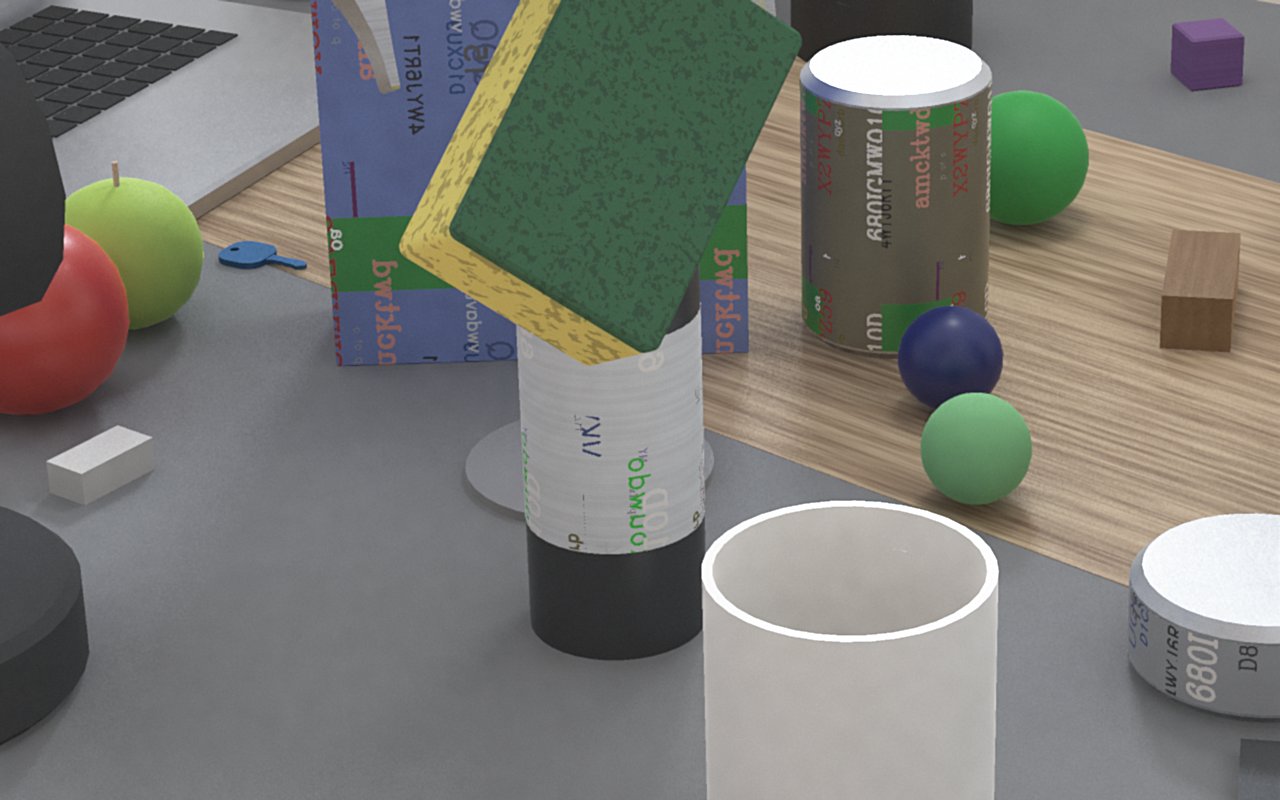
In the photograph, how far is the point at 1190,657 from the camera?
1106 mm

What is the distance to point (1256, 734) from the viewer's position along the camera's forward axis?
3.619 feet

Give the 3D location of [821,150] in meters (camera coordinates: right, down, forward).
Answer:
(0.070, -0.096, 1.339)

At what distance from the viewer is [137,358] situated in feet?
4.547

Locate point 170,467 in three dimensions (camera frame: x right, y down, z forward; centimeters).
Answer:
(-17.5, 2.5, 129.7)

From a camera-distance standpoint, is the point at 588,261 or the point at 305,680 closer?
the point at 588,261

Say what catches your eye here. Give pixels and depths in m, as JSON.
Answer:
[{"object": "can", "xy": [892, 188], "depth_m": 1.330}, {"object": "block", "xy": [1207, 54], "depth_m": 1.617}]

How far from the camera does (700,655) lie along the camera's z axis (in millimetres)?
1158

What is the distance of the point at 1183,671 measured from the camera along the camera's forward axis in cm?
111.0

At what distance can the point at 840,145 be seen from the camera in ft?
4.365

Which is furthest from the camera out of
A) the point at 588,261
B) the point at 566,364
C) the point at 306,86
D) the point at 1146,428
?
the point at 306,86

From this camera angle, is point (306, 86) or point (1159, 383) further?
point (306, 86)

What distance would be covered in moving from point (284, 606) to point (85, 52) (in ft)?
1.820

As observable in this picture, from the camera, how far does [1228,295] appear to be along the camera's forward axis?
53.35 inches

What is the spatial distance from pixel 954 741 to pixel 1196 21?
2.315 feet

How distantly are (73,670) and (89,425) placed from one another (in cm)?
20.8

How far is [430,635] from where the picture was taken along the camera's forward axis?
1.176 meters

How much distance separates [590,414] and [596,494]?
0.094 feet
